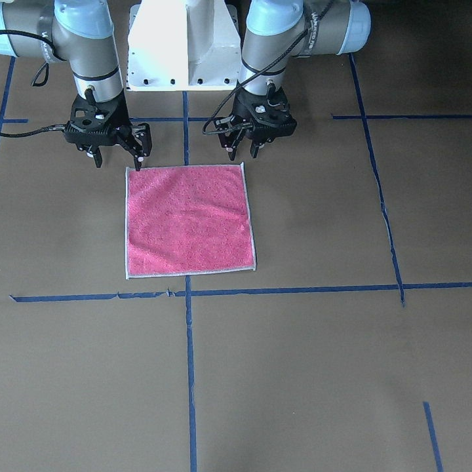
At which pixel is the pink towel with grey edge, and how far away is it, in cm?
(181, 219), 88.8 cm
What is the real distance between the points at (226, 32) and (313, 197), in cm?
44.4
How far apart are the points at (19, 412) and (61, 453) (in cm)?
9.8
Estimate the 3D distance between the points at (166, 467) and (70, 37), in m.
0.669
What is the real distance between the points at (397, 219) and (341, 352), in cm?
30.1
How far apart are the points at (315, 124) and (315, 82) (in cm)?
12.4
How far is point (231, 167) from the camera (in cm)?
94.5
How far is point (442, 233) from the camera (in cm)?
91.1
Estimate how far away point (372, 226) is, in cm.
91.1
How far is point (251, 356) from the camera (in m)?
0.793
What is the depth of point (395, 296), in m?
0.851
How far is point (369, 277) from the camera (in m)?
0.863
